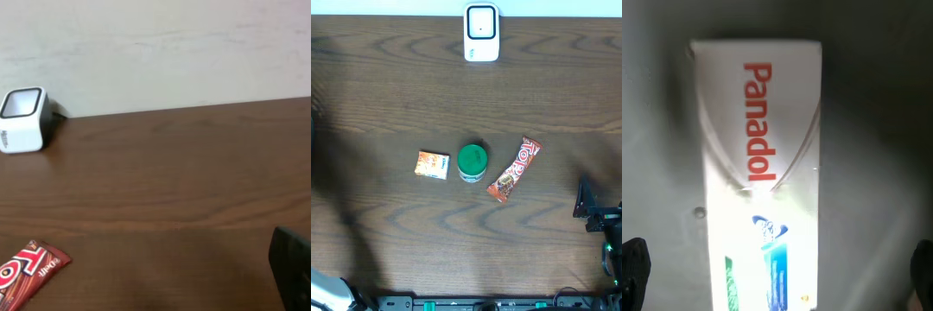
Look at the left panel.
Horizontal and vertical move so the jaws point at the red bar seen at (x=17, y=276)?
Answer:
99 mm to the left; 142 mm down
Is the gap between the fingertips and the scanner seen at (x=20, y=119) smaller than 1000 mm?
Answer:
yes
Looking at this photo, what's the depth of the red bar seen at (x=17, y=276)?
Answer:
~261 mm
